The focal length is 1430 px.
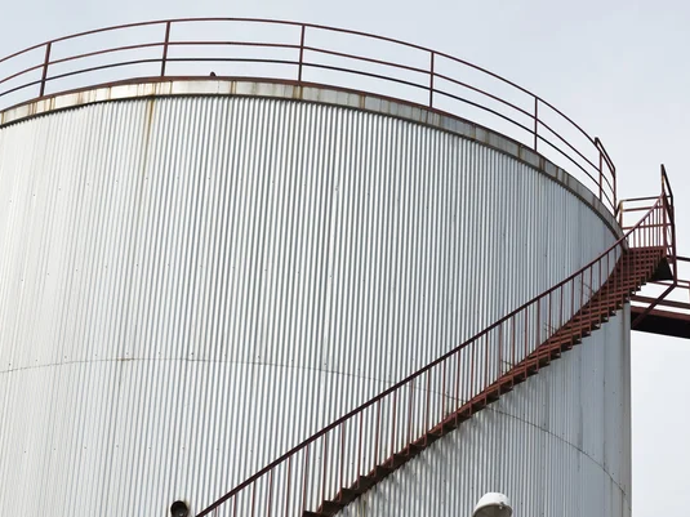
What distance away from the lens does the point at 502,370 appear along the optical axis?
73.7 feet

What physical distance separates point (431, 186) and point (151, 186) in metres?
4.44

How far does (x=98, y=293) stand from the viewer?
21.2 metres

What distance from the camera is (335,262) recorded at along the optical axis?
21625 millimetres

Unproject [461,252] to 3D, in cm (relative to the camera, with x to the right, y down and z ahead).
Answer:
(184, -10, 2260)

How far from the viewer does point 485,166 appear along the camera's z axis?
23496 mm

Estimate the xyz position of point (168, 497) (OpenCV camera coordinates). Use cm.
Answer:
(-247, 334, 1994)

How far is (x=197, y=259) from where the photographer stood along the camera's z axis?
2126cm

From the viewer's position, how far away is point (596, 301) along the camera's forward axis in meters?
24.7

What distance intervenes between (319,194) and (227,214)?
4.84ft

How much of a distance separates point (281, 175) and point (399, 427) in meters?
4.25

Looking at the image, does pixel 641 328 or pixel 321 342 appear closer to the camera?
pixel 321 342

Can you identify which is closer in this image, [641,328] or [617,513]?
[617,513]

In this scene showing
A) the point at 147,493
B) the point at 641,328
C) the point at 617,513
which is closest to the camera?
the point at 147,493

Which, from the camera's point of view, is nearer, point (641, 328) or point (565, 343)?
point (565, 343)

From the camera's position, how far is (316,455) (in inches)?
801

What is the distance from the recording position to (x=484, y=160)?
23.5 meters

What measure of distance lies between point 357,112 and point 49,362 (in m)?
6.20

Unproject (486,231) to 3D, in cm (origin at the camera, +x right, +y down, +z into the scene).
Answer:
(229, -44, 2306)

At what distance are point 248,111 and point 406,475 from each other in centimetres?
616

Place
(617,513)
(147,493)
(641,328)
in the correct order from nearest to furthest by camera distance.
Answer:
(147,493) → (617,513) → (641,328)

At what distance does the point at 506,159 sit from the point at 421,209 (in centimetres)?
218

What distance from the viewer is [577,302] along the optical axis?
24.3 m
